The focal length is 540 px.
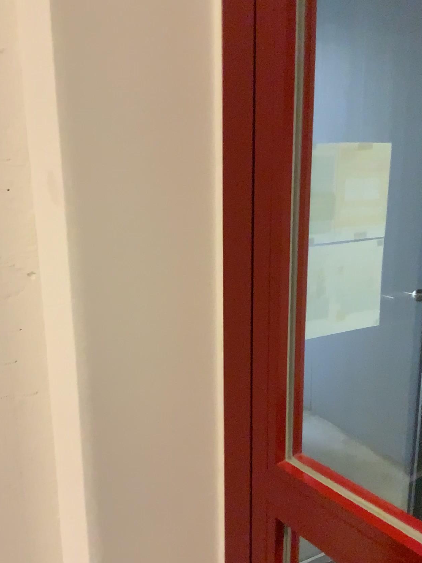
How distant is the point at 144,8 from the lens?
0.72m

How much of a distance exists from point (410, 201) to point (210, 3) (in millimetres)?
813

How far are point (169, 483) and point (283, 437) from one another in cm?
21

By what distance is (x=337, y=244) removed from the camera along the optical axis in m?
1.71

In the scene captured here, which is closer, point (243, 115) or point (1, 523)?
point (243, 115)

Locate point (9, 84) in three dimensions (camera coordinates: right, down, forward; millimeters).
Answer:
(-271, -265, 726)

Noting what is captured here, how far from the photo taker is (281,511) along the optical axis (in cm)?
82

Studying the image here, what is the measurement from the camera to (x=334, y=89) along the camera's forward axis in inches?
116

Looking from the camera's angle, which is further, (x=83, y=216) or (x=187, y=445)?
(x=187, y=445)

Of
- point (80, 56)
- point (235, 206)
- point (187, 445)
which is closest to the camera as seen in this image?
point (80, 56)

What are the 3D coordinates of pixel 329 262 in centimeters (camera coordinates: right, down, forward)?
(38, -6, 171)

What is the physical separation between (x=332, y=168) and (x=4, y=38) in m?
1.16

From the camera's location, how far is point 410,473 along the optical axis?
80.9 inches

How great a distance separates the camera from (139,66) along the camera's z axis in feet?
2.39

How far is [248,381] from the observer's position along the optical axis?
0.85 metres

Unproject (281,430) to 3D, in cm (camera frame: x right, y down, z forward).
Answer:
(11, 23, 83)

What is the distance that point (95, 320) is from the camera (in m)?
0.75

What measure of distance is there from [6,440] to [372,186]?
1.35 meters

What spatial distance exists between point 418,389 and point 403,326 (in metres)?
0.63

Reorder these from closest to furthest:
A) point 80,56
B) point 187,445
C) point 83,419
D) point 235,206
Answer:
point 80,56, point 83,419, point 235,206, point 187,445

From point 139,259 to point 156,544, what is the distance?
482 mm

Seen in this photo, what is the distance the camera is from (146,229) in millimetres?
779

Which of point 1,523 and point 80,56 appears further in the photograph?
point 1,523
